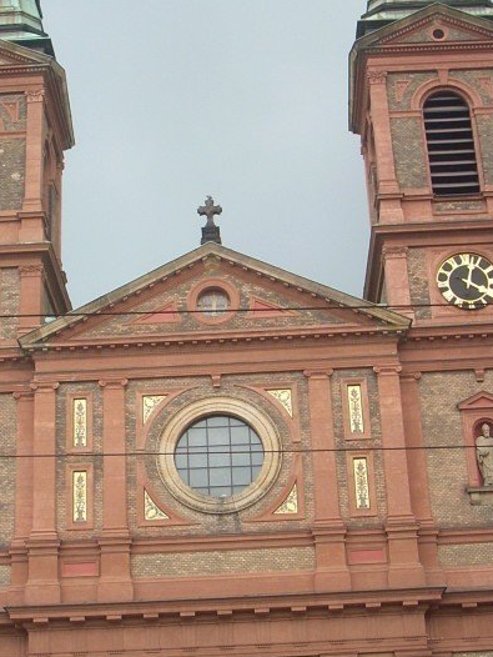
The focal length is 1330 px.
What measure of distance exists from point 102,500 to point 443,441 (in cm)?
924

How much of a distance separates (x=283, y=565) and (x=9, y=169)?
48.0ft

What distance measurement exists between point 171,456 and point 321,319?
5.62 metres

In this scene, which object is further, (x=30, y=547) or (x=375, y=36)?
(x=375, y=36)

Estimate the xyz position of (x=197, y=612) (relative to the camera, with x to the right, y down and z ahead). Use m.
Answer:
(-1.22, 7.13, 33.32)

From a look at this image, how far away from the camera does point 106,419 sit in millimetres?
35788

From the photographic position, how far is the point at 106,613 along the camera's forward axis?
33299 millimetres

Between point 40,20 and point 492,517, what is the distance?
2225 cm

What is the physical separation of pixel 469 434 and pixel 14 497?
12.3 m

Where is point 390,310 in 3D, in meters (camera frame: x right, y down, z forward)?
(3.98, -0.50, 37.04)

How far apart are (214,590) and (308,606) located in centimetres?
249

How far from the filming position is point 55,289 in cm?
4117

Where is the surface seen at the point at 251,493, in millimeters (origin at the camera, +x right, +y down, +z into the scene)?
(131, 4351, 35002)

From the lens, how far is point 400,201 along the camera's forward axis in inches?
1535

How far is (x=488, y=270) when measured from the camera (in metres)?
38.3

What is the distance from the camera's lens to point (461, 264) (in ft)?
126

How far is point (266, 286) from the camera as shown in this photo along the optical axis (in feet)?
123

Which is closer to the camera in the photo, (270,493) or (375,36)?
(270,493)

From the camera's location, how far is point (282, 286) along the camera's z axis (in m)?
37.4

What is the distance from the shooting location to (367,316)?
120 feet
